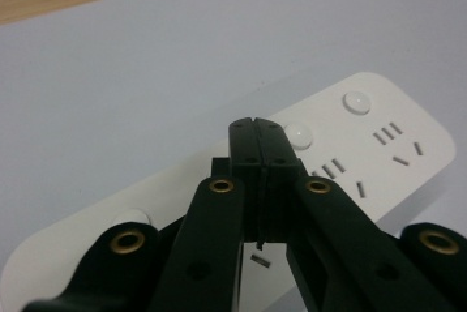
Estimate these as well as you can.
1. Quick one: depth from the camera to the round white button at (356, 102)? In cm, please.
15.0 cm or so.
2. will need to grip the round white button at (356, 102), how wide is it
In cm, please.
That'd be about 1.5 cm.
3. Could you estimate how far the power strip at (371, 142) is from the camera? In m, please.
0.140 m from the camera.
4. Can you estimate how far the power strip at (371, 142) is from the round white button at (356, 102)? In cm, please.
2.4 cm
